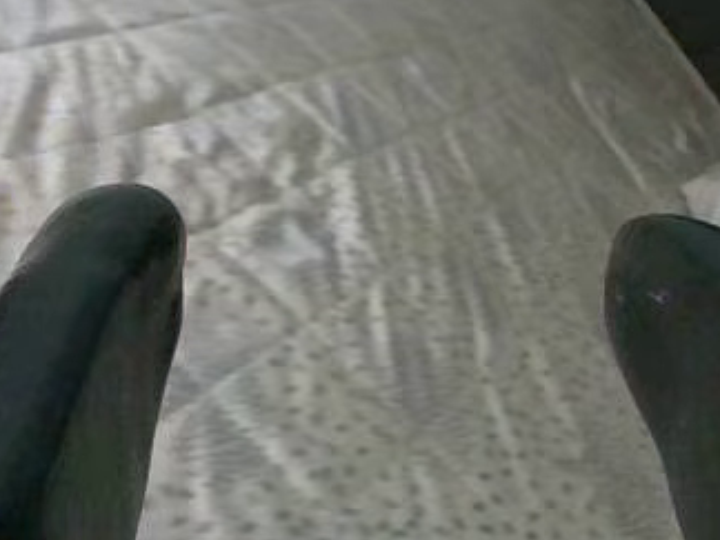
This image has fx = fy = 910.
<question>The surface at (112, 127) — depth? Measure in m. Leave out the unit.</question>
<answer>0.613</answer>
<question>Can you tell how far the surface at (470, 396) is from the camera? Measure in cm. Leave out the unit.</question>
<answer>61.4</answer>
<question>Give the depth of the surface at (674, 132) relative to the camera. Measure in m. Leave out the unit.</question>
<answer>1.171</answer>
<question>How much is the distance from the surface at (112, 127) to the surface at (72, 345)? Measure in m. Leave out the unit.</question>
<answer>0.571</answer>
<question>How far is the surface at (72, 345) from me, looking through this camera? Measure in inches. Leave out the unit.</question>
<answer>2.8</answer>
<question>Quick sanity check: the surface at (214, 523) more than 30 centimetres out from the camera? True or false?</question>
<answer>True</answer>
